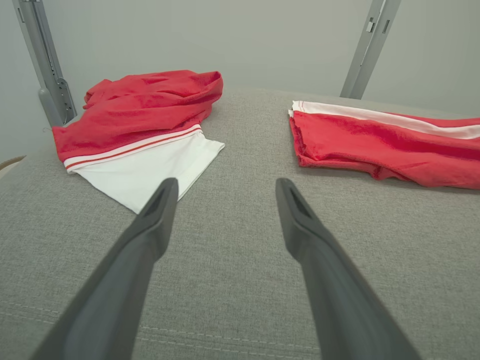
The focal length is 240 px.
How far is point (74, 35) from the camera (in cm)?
77.8
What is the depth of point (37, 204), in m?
0.237
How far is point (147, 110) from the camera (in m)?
0.312
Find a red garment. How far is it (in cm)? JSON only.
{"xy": [145, 106], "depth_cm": 33.4}
